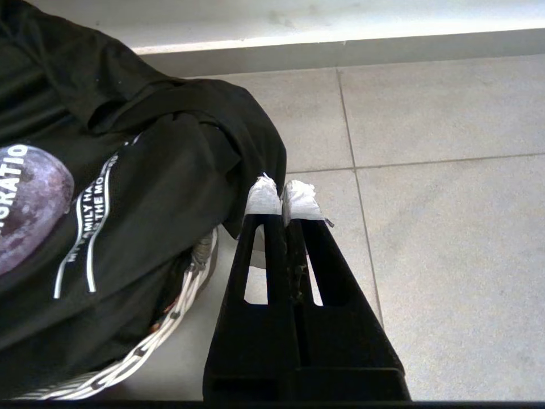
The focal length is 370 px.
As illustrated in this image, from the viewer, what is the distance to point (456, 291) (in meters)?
0.64

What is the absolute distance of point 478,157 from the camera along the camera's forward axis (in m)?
0.72

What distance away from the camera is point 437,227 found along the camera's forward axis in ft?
2.21

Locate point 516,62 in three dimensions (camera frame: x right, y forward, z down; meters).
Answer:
(0.505, 0.786, -0.295)

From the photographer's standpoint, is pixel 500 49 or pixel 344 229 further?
pixel 500 49

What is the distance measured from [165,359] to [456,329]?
48.3cm

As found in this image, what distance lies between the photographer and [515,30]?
0.72m

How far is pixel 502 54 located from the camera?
0.78m

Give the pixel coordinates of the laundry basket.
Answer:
(179,318)

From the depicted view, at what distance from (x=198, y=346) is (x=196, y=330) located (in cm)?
2.6

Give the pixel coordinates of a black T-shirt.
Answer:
(55, 187)

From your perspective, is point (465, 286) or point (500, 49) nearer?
point (465, 286)

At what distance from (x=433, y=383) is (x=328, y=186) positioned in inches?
14.36

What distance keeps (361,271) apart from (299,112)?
332mm

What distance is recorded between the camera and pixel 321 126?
2.396 ft

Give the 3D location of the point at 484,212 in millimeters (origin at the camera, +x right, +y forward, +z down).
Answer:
(384, 685, 15)

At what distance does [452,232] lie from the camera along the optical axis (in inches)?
26.46

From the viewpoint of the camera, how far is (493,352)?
612mm
